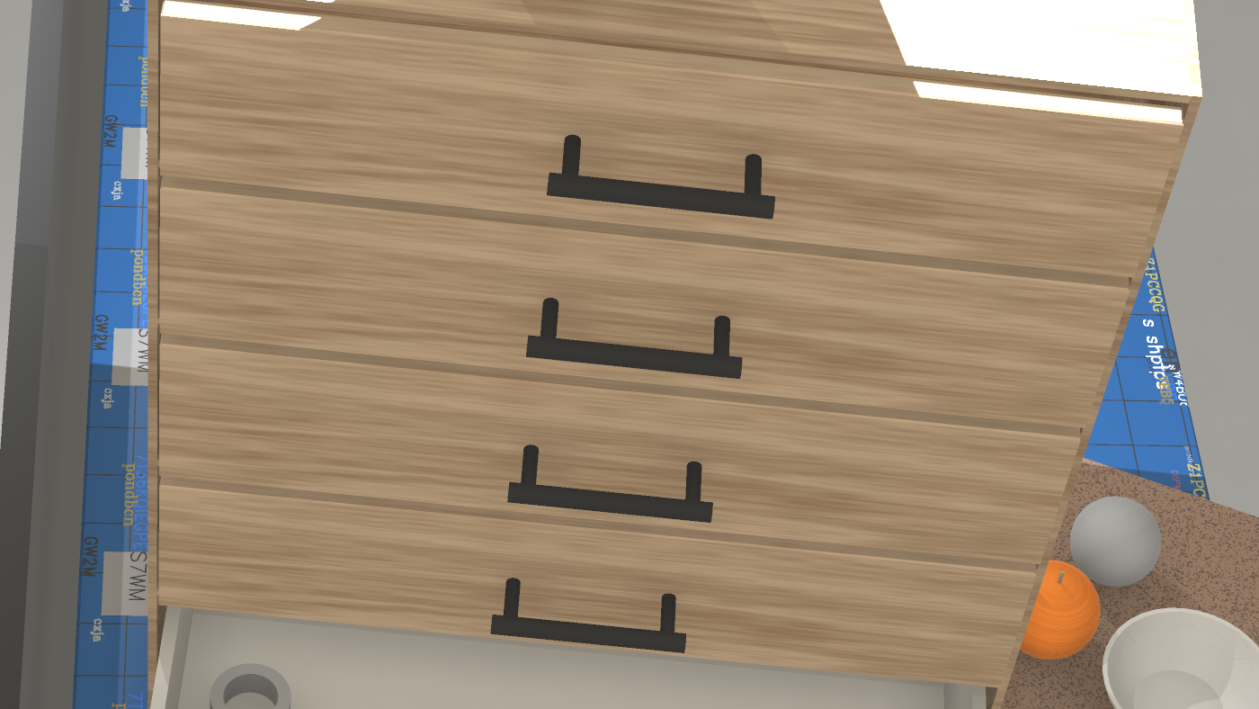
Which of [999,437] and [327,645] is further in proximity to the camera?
[327,645]

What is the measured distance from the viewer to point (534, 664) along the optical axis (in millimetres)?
2038

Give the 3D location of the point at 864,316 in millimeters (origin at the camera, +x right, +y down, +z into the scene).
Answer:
(117, -19, 1688)

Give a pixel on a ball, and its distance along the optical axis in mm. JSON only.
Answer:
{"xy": [1115, 541], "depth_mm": 2094}

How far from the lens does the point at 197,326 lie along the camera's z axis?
171.5 cm

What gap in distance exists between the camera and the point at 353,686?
201.4 cm

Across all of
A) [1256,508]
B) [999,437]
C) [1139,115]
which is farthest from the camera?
[1256,508]

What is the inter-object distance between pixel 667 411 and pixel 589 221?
0.139 metres

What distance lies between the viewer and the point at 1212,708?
2076 millimetres

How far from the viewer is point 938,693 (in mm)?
2056

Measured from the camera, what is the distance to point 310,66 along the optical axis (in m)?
1.574

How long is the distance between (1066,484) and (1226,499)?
51.36 inches

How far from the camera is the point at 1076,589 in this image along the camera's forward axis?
2060 millimetres

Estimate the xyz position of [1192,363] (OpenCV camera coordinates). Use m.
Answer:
(0.525, 0.009, 3.151)

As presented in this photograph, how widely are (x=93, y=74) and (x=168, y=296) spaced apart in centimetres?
107.6

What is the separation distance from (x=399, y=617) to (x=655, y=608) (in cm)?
14.4

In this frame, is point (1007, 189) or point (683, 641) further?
point (683, 641)

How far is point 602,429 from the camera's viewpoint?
176.3 cm
